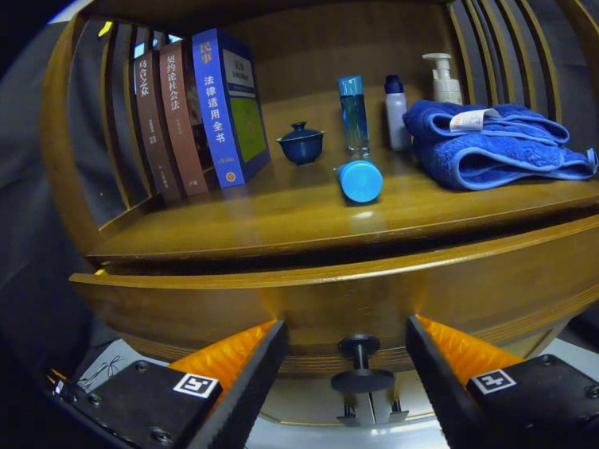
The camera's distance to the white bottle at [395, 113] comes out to 0.332 m.
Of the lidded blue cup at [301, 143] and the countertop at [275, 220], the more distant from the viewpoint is the lidded blue cup.
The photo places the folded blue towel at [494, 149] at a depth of 0.154 m.
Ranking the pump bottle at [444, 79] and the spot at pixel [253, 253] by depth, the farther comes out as the pump bottle at [444, 79].
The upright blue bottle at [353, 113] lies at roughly 0.344 m from the camera.
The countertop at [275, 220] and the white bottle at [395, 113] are 0.276 m apart.
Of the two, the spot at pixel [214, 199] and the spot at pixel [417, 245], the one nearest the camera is the spot at pixel [417, 245].
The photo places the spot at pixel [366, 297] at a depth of 0.119 m.
